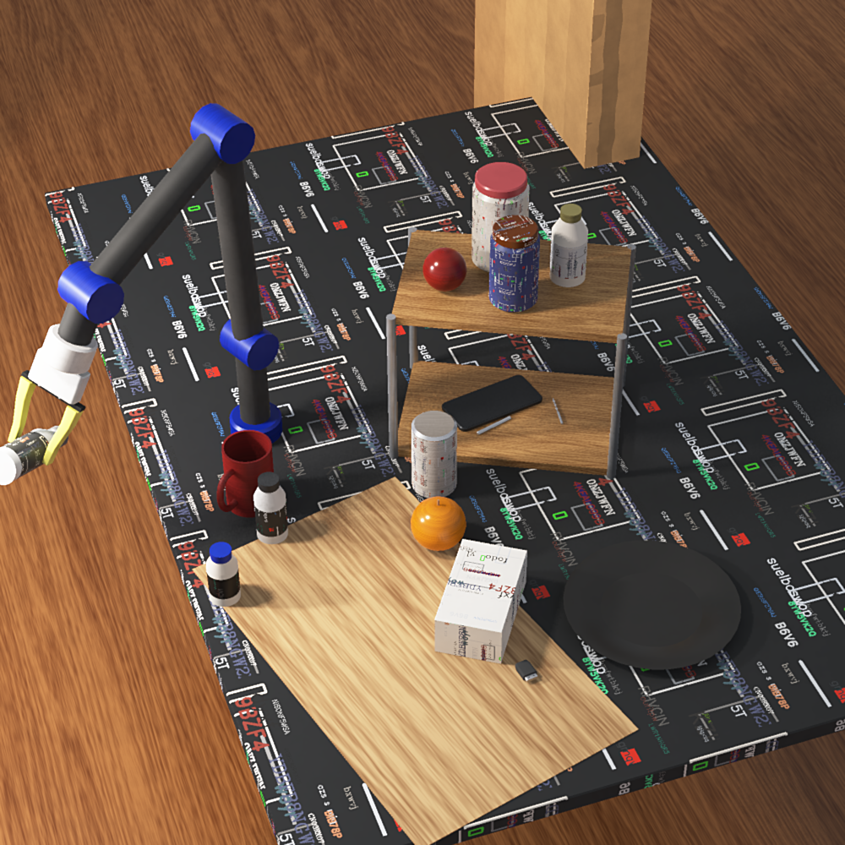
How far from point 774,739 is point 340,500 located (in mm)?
733

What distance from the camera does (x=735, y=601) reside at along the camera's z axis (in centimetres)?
274.2

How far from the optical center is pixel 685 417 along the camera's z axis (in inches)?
120.20

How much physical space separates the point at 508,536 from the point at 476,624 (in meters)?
0.25

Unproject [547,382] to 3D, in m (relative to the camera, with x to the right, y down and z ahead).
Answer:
(0.195, -0.063, 3.098)

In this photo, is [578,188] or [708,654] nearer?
[708,654]

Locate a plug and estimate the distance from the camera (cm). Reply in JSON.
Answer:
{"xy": [526, 670], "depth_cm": 265.4}

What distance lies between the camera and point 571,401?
3.06 metres

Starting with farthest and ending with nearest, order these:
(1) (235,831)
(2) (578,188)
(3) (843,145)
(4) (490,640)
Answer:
(3) (843,145)
(2) (578,188)
(1) (235,831)
(4) (490,640)

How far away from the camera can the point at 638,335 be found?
320.5 cm

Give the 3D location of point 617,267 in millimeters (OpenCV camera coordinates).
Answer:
(285, -227, 2898)

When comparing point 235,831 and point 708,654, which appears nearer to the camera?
point 708,654

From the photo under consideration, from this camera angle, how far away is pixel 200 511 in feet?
9.53

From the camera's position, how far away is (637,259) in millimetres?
3356

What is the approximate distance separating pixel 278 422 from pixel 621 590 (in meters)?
0.59

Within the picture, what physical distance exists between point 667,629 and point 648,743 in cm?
20.1

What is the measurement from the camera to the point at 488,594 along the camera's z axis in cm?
268.7

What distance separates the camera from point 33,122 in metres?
4.89
